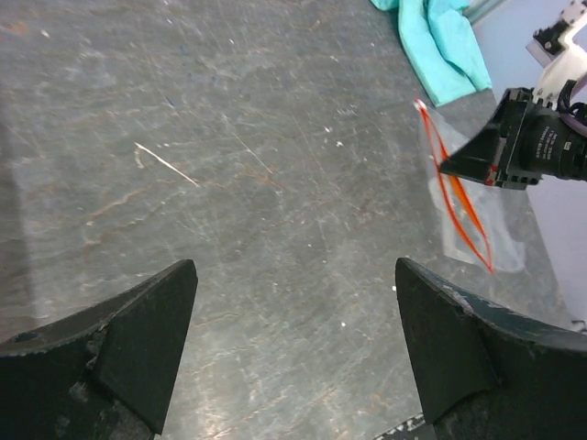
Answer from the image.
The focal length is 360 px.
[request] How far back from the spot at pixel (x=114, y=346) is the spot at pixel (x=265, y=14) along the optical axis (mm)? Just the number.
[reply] 390
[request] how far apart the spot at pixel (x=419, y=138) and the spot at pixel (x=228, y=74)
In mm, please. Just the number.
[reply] 329
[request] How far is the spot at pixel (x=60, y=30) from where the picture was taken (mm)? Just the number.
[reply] 325
